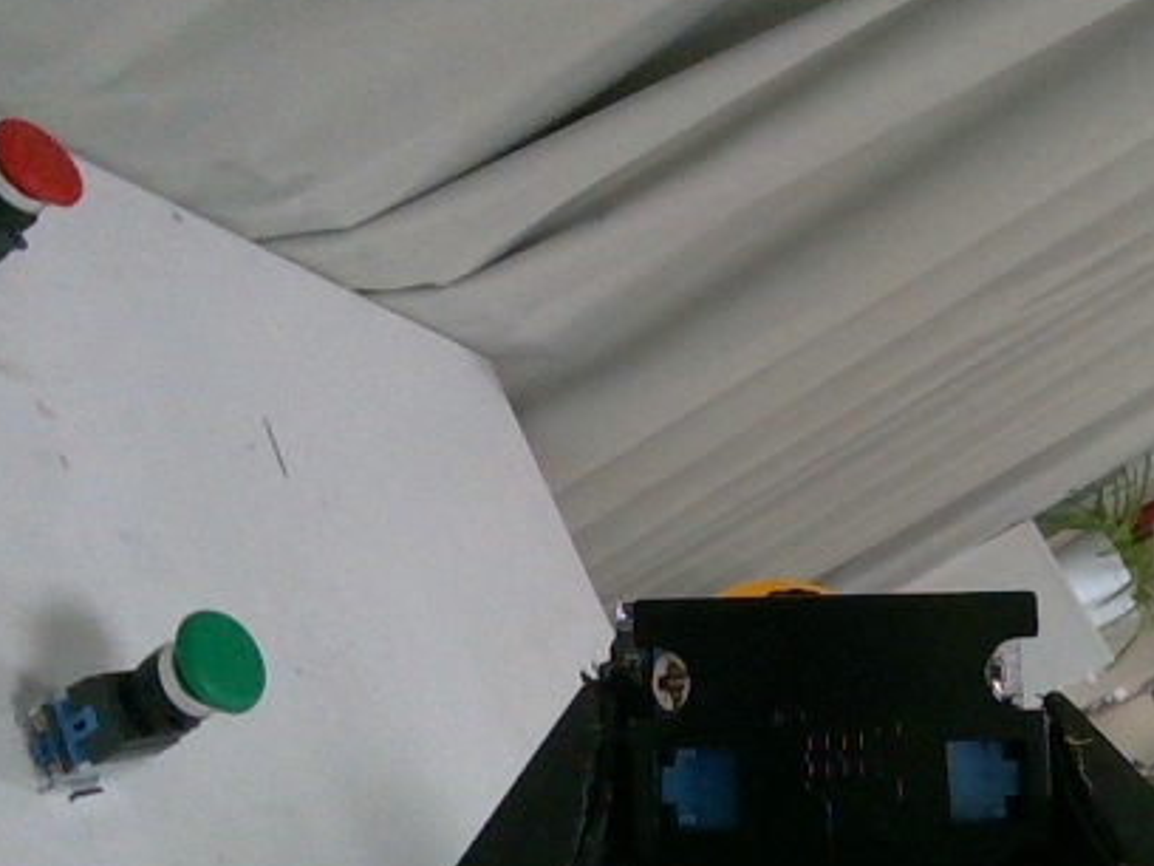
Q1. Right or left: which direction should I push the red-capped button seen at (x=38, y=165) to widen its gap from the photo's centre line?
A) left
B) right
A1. A) left

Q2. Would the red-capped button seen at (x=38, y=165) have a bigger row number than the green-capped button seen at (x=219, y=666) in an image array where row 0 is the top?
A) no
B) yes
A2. A) no

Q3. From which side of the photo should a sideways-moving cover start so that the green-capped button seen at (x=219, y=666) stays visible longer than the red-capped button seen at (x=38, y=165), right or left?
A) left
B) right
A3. A) left

